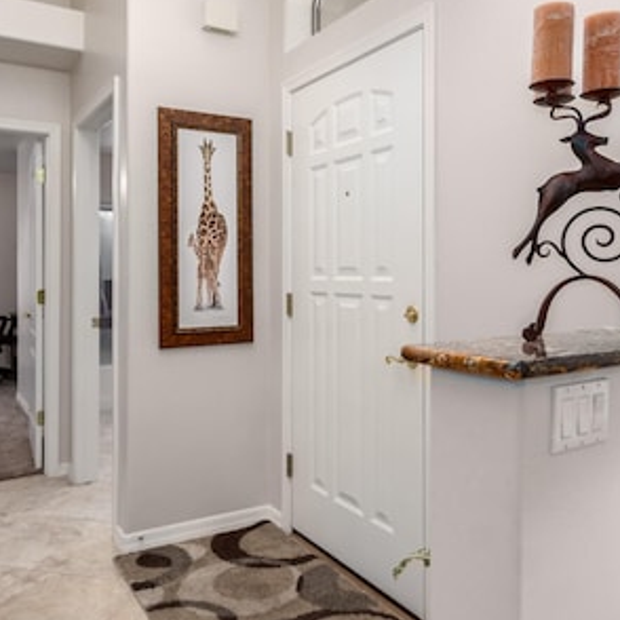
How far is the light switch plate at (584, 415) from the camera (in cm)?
110.2
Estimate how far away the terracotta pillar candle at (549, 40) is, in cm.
122.6
